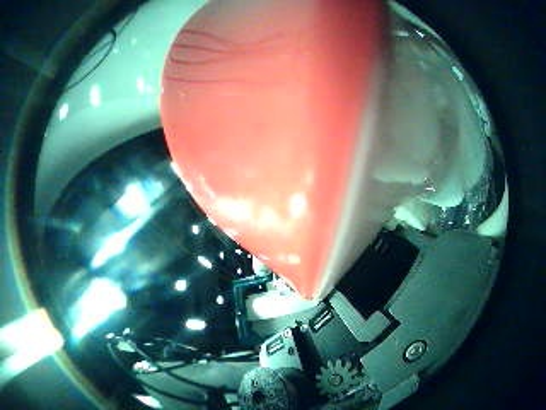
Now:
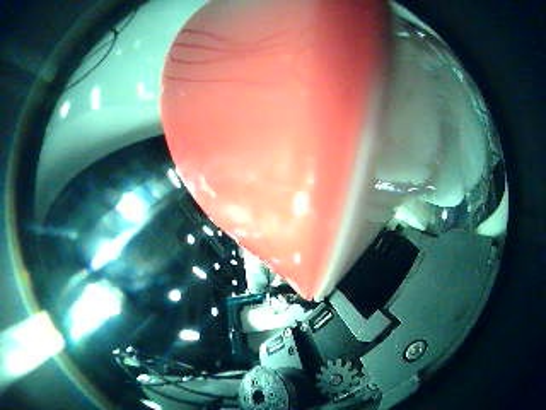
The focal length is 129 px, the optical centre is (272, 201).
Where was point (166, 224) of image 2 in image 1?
[171, 215]
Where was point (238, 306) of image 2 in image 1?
[244, 290]
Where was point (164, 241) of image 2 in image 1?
[169, 232]
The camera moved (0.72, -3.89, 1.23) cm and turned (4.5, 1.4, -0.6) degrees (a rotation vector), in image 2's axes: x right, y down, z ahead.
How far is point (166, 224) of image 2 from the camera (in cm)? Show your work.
Match in image 1: (171, 215)
Lens distortion: too large to triangulate
Depth ~ 274.0 cm
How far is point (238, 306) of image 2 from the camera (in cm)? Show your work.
Match in image 1: (244, 290)
Lens distortion: too large to triangulate
Depth ~ 57.7 cm
